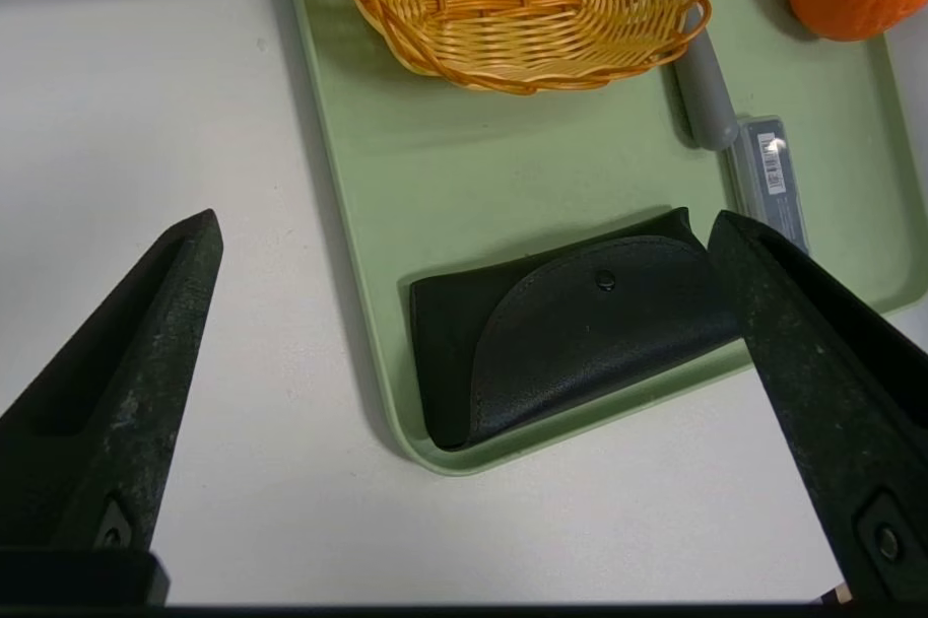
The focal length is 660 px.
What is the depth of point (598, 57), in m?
0.305
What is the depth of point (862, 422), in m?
0.081
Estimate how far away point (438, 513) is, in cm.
28.9
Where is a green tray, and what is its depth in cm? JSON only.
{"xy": [481, 175], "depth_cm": 31.0}
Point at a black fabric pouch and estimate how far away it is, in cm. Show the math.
Location: (554, 327)
Edges: (541, 253), (589, 400)
Size in pixels = √((589 - 541)² + (400 - 253)²) = 155 px
Real size ≈ 6.6 cm
Distance from the camera = focal length × real size / size in pixels = 660 × 6.6 / 155 = 28.1 cm
